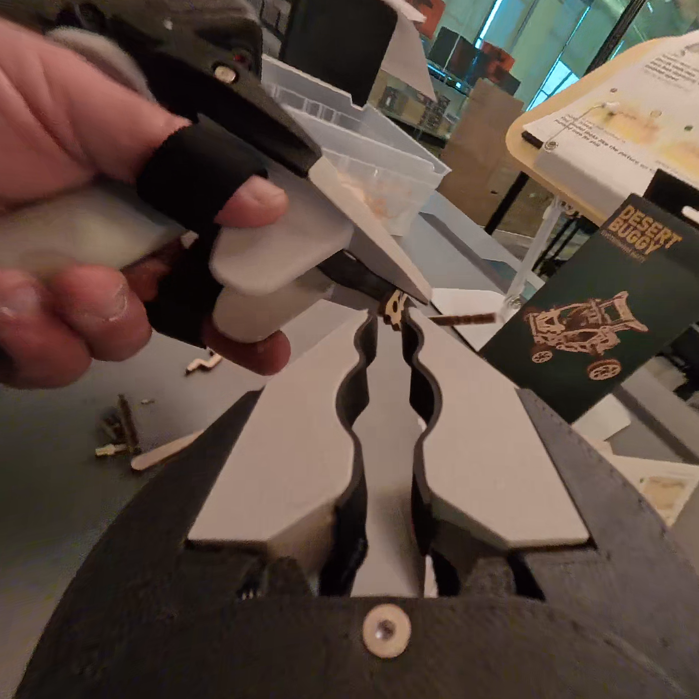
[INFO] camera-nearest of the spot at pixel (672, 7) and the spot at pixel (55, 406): the spot at pixel (55, 406)
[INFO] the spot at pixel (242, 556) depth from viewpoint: 6.3 centimeters
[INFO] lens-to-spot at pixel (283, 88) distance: 53.4 centimeters
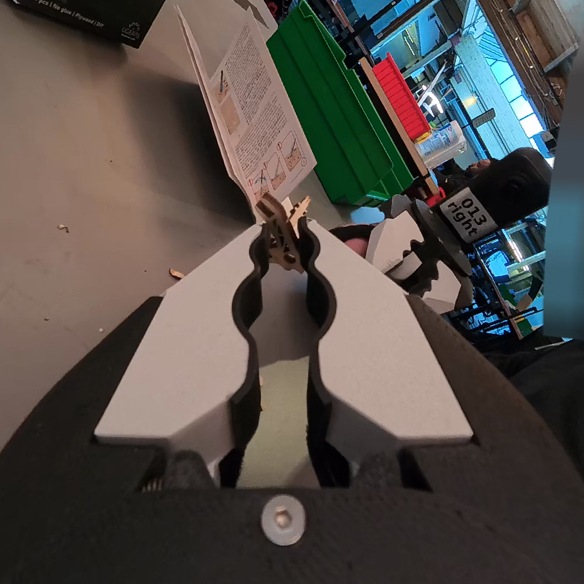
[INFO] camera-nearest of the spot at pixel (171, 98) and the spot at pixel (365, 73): the spot at pixel (171, 98)
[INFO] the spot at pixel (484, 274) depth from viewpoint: 484.9 centimeters
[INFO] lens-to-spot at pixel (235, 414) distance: 7.2 centimeters
